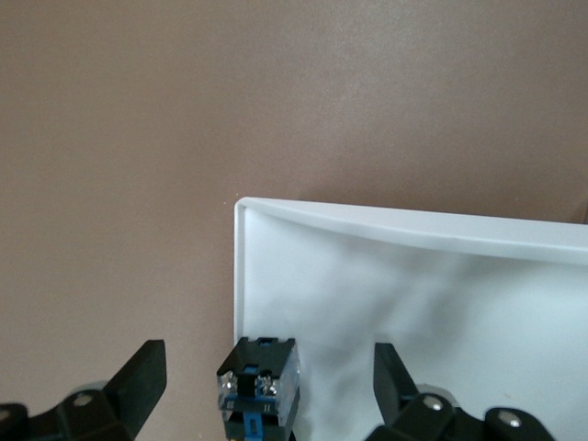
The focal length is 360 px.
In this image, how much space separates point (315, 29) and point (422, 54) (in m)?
0.067

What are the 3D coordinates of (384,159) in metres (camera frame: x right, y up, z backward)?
(0.057, 0.040, -0.229)

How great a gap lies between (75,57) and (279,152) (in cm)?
16.9

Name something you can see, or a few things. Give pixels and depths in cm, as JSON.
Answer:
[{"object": "drawer floor", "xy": [413, 294], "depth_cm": 17.9}]

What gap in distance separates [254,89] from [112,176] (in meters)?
0.132

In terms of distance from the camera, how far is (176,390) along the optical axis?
0.998ft

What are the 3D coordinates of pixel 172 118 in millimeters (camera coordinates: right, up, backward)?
(-89, 74, -253)

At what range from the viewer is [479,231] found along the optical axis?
5.80 inches

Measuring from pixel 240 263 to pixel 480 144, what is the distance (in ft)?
0.525

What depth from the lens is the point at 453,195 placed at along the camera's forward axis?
0.738 ft

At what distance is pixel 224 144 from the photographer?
24.9 cm

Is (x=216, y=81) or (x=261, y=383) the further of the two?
(x=216, y=81)

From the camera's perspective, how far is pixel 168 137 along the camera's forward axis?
0.257 metres

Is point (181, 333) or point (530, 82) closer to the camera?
point (530, 82)

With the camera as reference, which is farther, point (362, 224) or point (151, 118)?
point (151, 118)

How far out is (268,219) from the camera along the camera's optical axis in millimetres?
178

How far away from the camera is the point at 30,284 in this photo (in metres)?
0.313

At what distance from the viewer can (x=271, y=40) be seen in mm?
228
